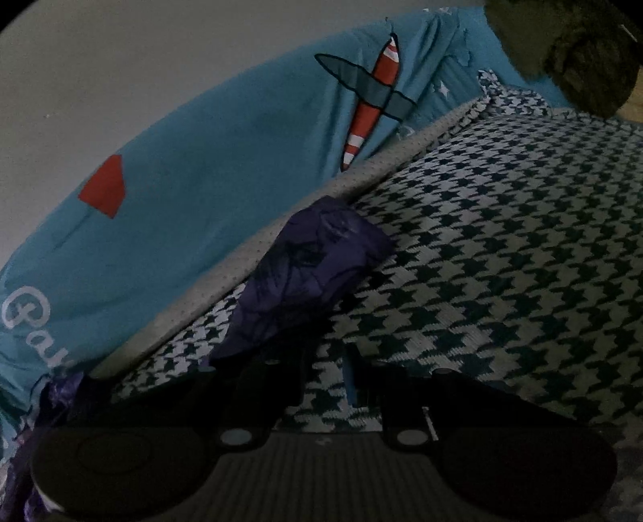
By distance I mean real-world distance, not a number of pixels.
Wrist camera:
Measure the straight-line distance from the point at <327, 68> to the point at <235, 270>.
23.6 centimetres.
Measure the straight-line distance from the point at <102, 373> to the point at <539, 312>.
36.8 centimetres.
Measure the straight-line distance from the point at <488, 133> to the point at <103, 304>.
45.8 centimetres.
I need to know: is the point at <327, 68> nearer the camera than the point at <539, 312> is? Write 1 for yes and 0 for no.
0
